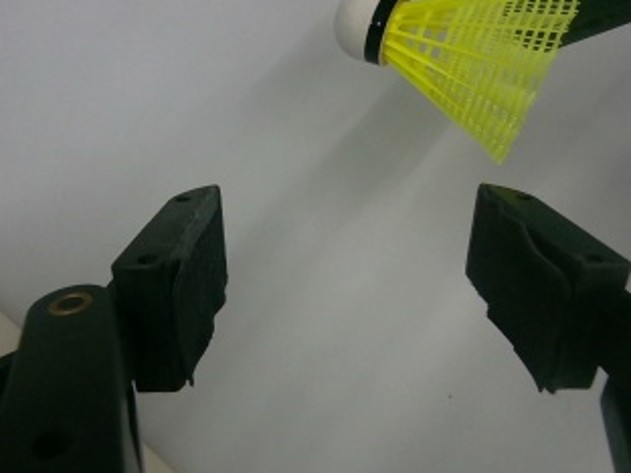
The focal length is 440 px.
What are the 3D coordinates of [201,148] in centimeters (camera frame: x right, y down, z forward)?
(-5.8, -4.5, 22.3)

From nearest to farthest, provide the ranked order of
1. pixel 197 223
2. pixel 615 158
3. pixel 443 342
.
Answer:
pixel 197 223
pixel 443 342
pixel 615 158

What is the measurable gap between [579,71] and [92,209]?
274 millimetres

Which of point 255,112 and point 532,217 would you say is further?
point 255,112

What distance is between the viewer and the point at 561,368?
0.078 m

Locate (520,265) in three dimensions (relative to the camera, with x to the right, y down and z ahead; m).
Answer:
(0.040, 0.006, 0.086)

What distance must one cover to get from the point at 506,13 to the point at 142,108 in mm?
171

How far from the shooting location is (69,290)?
0.249 feet

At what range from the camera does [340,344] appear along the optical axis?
0.214 metres

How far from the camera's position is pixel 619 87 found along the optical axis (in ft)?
0.816

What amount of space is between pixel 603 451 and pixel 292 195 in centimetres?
20.1

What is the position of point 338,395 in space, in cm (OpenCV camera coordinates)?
(1.1, 7.6, 21.0)

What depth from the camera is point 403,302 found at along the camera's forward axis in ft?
0.720

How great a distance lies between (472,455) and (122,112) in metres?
0.243

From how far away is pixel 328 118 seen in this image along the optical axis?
0.231 metres

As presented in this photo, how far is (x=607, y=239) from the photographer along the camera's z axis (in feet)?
0.767

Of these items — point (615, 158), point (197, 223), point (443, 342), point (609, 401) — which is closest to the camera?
point (609, 401)

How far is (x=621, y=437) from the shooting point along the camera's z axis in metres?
0.065

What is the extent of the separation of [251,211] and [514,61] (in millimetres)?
132

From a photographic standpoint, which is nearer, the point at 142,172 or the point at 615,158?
the point at 142,172

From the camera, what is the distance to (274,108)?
0.229m

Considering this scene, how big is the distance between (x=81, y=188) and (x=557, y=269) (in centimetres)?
21.1

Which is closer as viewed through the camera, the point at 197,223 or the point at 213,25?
the point at 197,223
